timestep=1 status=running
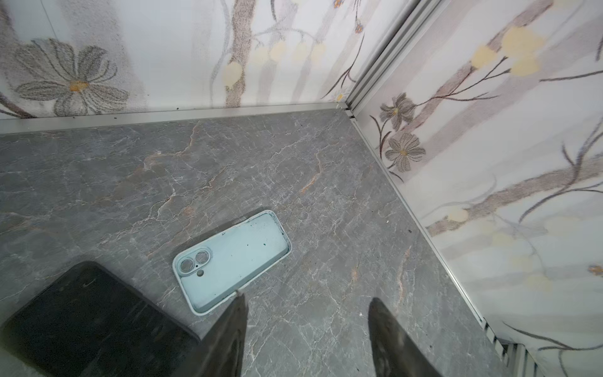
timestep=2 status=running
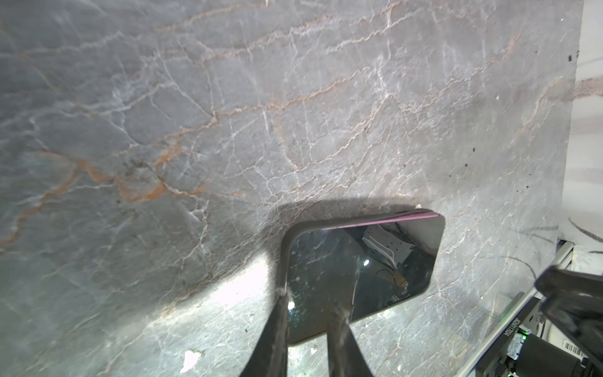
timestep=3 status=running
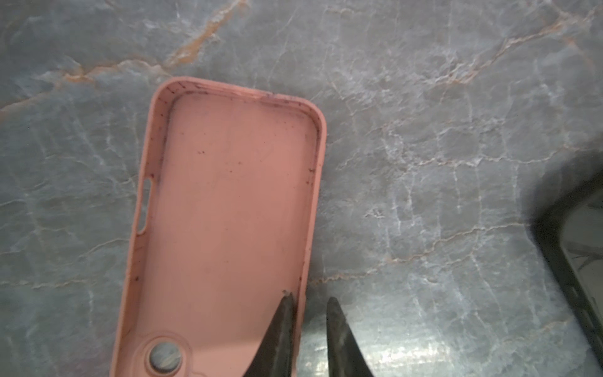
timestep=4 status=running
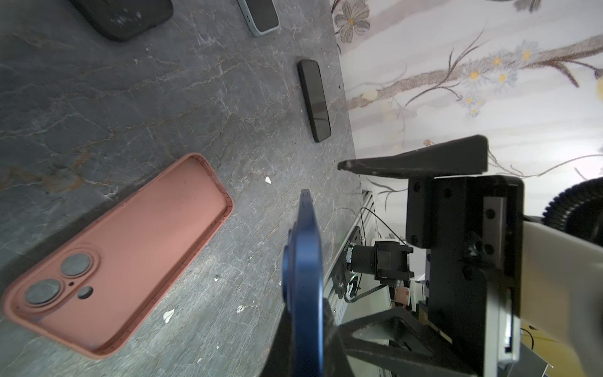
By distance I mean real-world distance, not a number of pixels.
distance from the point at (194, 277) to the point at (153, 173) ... 101 mm.
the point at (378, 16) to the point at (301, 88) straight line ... 401 mm.
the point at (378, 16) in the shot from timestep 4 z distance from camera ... 602 mm.
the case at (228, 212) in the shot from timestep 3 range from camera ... 98 mm.
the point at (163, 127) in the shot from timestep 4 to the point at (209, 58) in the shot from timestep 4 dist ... 98 mm.
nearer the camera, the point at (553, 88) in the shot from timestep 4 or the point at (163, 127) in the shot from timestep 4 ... The point at (163, 127) in the shot from timestep 4.
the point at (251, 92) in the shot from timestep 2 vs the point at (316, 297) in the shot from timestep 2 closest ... The point at (251, 92) in the shot from timestep 2.
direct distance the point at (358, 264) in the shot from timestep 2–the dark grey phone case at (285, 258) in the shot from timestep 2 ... 54 mm.
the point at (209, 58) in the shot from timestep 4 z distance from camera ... 237 mm.
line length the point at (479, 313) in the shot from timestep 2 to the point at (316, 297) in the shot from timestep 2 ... 278 mm.
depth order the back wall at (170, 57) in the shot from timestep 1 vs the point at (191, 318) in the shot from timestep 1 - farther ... The back wall at (170, 57) in the shot from timestep 1.
